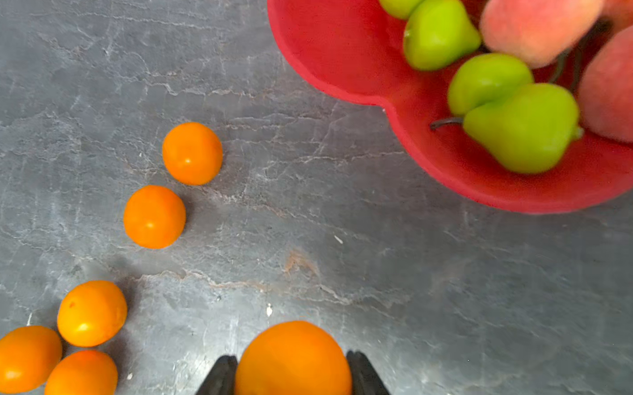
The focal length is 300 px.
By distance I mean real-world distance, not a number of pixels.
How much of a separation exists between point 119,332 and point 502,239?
21.8 cm

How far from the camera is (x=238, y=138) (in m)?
0.18

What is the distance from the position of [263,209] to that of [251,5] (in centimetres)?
12.5

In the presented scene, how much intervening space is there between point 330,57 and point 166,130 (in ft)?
0.38

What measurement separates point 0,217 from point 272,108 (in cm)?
20.8

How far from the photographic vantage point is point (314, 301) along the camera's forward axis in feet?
0.53

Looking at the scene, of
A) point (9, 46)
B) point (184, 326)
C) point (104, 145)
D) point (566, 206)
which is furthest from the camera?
point (9, 46)

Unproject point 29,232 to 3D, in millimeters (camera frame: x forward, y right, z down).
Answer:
(190, -197, 22)

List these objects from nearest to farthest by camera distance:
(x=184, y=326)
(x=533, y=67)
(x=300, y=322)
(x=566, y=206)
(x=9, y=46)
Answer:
(x=300, y=322) → (x=566, y=206) → (x=533, y=67) → (x=184, y=326) → (x=9, y=46)

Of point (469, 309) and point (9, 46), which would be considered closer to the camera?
point (469, 309)

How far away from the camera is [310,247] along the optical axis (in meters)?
0.17

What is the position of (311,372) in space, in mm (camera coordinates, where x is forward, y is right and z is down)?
(76, -2, 41)

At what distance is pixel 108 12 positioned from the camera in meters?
0.21

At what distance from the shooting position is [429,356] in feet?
0.50

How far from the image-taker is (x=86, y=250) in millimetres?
183

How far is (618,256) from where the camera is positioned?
150 millimetres

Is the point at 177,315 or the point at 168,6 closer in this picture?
the point at 177,315

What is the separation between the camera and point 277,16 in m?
0.13

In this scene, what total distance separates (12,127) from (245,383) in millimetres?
260

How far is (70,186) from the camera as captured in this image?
19.1 cm

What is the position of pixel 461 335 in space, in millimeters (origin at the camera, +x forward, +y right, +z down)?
(152, 69, 62)

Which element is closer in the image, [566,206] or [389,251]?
[566,206]
